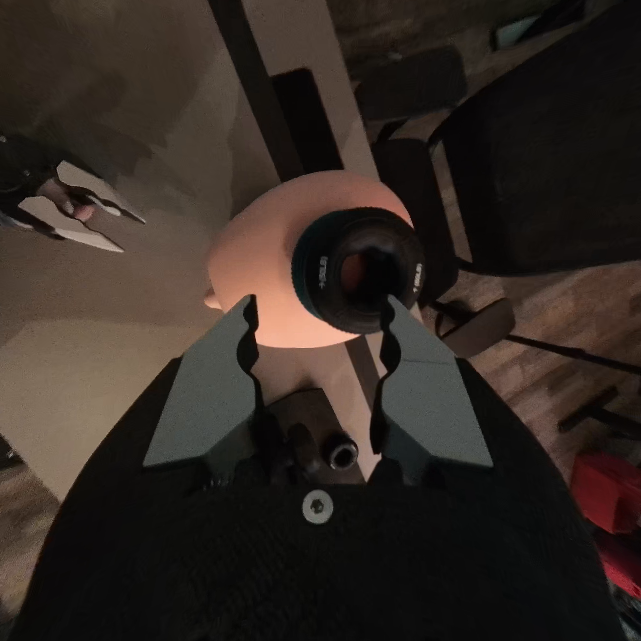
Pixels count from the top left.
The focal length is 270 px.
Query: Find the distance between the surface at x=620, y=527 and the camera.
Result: 185.7 cm.
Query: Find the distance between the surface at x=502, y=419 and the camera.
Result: 7.1 cm.
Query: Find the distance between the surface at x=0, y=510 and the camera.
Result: 105.1 cm.
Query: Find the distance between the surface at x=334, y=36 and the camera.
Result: 45.5 cm.
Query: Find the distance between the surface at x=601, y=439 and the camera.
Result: 206.8 cm.
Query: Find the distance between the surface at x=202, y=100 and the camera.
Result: 42.2 cm.
